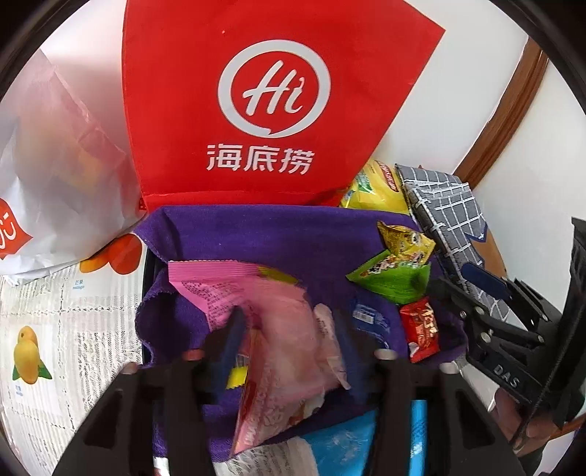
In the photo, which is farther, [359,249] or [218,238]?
[359,249]

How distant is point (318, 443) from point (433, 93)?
50.0 cm

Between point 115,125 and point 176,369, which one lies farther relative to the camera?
point 115,125

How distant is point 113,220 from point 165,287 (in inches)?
4.07

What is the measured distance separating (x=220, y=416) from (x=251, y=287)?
0.105 meters

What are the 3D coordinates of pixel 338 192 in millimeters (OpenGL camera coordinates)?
(57, 71, -248)

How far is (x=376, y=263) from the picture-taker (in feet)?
0.776

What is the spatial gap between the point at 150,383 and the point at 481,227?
1.855ft

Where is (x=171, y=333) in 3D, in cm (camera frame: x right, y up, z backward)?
(-9.5, -6.4, -15.7)

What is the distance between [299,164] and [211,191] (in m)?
0.087

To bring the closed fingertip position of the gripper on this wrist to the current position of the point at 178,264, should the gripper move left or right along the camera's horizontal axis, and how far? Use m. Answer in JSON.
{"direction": "left", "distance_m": 0.077}

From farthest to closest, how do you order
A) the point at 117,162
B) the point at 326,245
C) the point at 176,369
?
the point at 326,245
the point at 117,162
the point at 176,369

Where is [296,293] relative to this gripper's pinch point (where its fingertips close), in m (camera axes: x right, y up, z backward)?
(0.006, 0.007, -0.032)

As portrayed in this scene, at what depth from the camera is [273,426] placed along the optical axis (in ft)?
0.337

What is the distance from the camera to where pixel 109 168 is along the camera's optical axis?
0.150 meters

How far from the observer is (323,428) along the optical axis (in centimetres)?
12.3

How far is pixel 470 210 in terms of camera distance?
13.72 inches

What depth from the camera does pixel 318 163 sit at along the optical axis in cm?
20.1

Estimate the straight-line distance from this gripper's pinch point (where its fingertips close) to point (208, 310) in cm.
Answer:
5.4

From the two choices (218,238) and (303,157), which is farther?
(218,238)

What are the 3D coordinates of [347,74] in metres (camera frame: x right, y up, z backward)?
(0.044, 0.136, -0.125)

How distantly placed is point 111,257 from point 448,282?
1.018 ft

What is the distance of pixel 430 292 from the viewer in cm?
15.2

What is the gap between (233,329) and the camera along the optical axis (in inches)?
3.76

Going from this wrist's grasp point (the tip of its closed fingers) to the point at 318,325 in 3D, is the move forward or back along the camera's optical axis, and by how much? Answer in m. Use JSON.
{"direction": "forward", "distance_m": 0.029}

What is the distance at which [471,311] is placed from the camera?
111 millimetres

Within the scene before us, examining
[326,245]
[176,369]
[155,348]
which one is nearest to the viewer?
[176,369]
